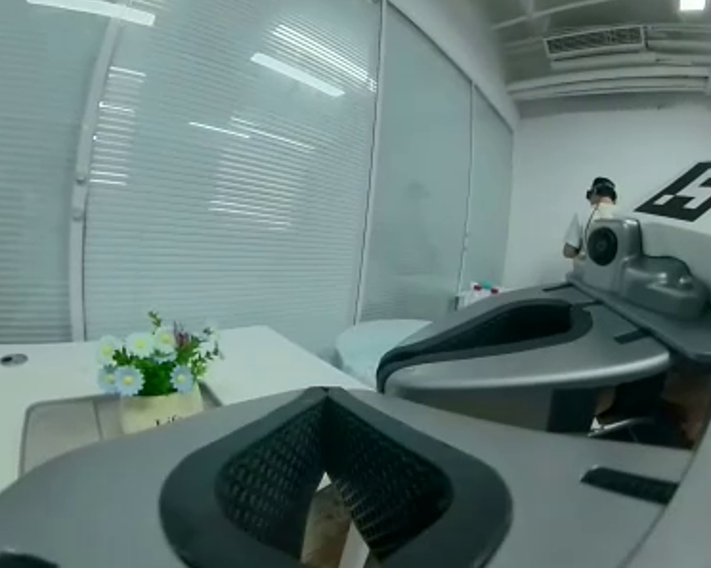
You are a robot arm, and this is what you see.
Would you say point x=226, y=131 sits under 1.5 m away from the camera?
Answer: yes
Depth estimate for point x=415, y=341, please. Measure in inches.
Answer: 5 in
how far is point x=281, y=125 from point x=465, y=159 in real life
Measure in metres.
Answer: 1.51 m
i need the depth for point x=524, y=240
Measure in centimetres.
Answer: 274 cm
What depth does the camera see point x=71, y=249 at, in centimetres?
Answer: 55 cm
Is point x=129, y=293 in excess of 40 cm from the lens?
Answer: yes
